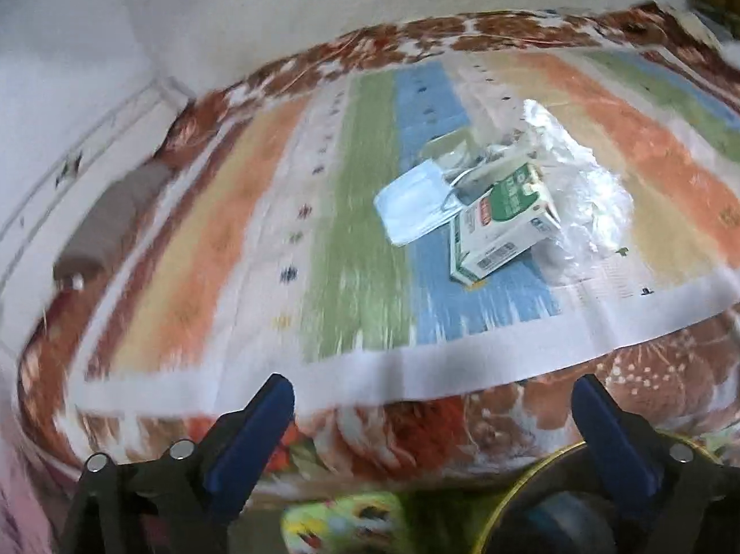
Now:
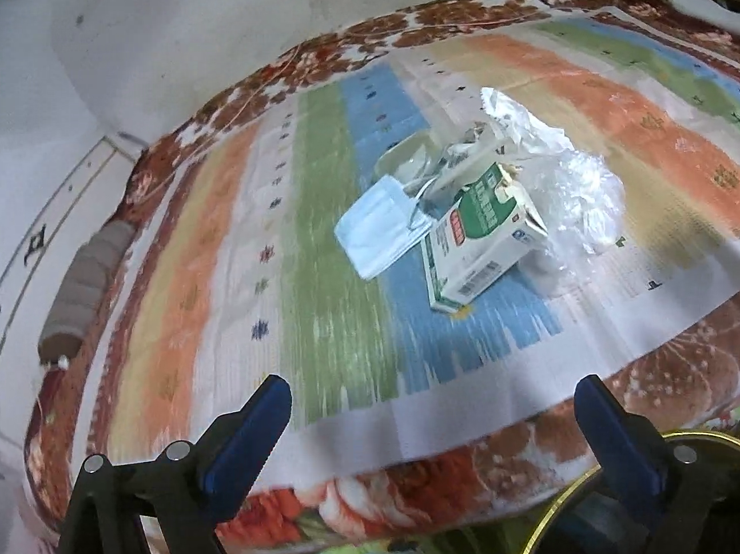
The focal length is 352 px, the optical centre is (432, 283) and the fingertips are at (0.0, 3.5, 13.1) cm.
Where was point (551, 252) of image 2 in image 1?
[561, 244]
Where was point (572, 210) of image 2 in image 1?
[585, 212]
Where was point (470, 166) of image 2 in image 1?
[504, 165]
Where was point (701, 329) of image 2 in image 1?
[683, 336]
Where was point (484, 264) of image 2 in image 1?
[502, 243]
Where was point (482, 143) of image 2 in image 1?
[518, 146]
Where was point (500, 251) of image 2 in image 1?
[518, 234]
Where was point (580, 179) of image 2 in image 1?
[595, 188]
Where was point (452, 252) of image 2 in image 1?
[477, 231]
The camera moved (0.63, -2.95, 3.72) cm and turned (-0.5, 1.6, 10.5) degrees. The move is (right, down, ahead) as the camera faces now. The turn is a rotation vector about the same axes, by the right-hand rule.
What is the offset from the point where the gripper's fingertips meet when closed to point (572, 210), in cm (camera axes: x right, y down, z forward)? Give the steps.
Same point in image 1: (585, 212)
Lens distortion: too large to triangulate
Estimated depth ≈ 22.5 cm
Right of the camera ≈ 9.7 cm
Down from the camera ≈ -5.0 cm
Offset = (right, down, depth) - fingertips = (9.7, -5.0, 22.5) - (0.0, 3.5, 13.1) = (9.7, -8.5, 9.4) cm
Is that point where the fingertips would close? no
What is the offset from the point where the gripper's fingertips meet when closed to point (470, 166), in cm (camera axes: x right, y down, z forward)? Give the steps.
Same point in image 1: (504, 165)
Lens distortion: too large to triangulate
Estimated depth ≈ 30.4 cm
Right of the camera ≈ 3.5 cm
Down from the camera ≈ -10.6 cm
Offset = (right, down, depth) - fingertips = (3.5, -10.6, 30.4) - (0.0, 3.5, 13.1) = (3.5, -14.1, 17.3) cm
Is that point where the fingertips would close? no
